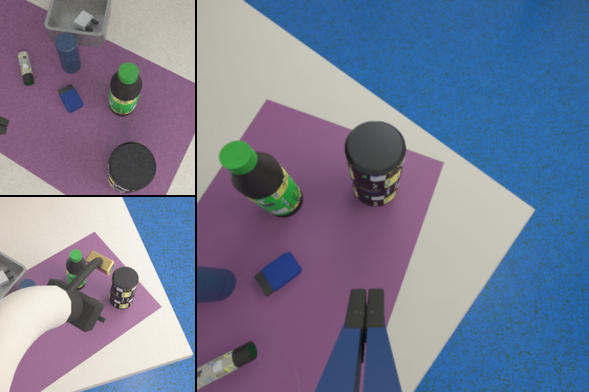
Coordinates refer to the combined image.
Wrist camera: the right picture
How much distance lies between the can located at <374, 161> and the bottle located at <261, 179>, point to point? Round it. Around 0.12 meters.
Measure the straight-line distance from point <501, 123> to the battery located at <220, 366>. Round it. Around 1.55 meters.
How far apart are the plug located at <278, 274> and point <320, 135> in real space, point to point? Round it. Around 0.22 meters.
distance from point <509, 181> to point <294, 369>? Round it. Around 1.30 meters.
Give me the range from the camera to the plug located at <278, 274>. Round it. Around 0.33 meters.
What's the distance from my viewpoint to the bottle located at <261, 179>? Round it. Around 0.26 meters.
